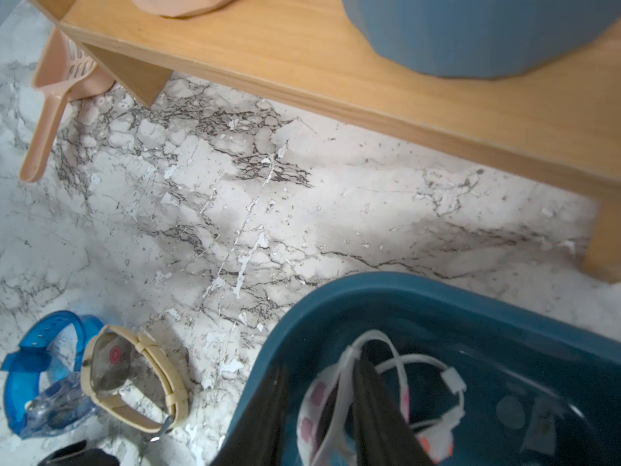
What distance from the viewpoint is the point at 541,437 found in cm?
11.7

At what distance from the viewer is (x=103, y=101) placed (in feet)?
0.885

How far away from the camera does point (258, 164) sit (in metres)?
0.201

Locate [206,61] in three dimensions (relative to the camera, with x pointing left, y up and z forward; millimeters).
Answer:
(53, 82, 133)

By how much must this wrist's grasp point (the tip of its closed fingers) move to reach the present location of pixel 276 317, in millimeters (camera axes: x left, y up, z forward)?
(22, 0, 70)

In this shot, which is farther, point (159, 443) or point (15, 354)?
point (15, 354)

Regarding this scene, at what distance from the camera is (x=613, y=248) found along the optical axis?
118 mm

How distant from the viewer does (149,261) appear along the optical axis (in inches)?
7.91

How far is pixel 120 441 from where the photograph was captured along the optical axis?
6.68 inches

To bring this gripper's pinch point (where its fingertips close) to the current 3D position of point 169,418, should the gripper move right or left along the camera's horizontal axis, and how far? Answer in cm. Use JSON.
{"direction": "left", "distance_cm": 8.2}

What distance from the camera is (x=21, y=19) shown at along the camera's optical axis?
1.183 ft

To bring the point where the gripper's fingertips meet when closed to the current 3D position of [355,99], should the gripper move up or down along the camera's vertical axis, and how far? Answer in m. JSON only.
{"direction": "up", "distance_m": 0.101}

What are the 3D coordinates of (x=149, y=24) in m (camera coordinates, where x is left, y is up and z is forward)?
(0.094, 0.114, 0.152)

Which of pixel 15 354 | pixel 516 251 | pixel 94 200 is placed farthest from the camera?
pixel 94 200

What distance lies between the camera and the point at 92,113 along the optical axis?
0.882 ft

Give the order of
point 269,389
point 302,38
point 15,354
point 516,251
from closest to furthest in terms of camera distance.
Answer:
point 269,389, point 302,38, point 516,251, point 15,354

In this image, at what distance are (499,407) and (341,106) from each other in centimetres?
14.8

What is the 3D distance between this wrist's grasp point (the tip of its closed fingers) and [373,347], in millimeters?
52

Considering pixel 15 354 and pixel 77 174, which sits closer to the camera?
pixel 15 354

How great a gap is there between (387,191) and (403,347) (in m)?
0.088

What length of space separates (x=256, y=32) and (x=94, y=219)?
20.5 centimetres

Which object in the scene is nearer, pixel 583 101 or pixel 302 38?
pixel 583 101

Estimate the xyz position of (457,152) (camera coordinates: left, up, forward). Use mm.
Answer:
(-56, 29, 99)

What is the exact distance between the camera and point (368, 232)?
16.6 cm

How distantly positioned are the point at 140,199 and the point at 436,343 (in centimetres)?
23.8

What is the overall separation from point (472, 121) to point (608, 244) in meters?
0.098

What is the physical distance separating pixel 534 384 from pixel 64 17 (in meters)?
0.343
